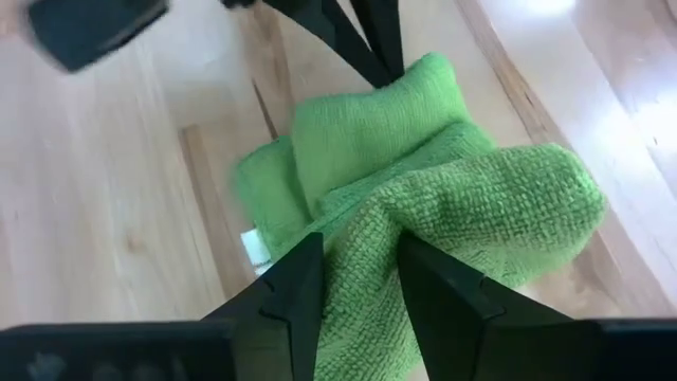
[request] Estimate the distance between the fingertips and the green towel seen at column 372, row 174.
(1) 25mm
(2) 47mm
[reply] 2
